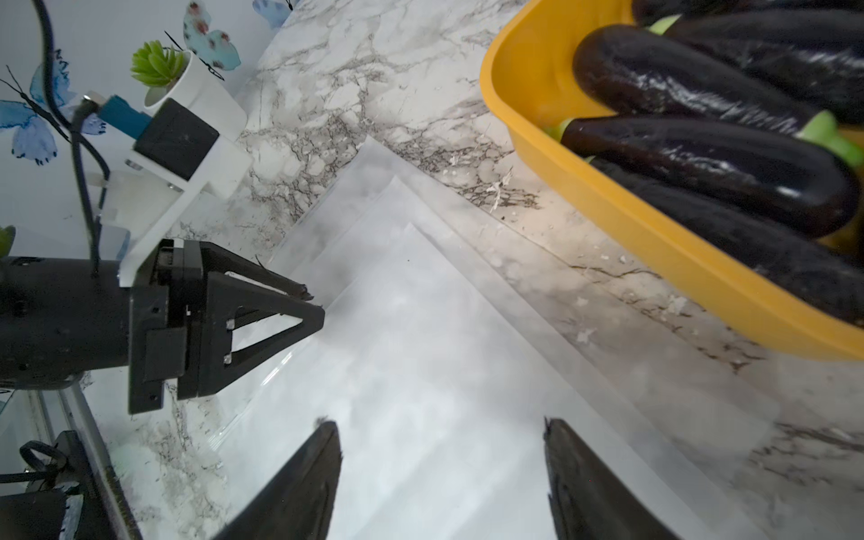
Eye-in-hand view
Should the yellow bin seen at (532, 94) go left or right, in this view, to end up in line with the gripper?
Left.
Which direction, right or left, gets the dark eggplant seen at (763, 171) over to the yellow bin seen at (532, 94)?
Left.
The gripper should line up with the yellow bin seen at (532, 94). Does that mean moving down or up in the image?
Up.
